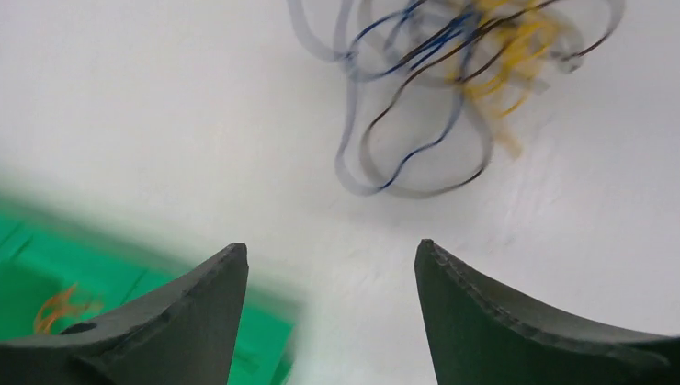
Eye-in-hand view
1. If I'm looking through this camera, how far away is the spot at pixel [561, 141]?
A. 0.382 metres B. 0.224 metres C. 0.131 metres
B
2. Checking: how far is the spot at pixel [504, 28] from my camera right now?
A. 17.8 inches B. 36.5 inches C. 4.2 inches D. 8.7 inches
D
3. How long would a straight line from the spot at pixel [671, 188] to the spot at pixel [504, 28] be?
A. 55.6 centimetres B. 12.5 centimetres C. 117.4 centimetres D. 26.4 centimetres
B
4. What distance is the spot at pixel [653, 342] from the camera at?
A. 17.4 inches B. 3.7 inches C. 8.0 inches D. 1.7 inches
D
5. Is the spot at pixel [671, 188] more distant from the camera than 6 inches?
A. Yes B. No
A
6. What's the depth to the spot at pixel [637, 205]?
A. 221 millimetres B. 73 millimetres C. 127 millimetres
A
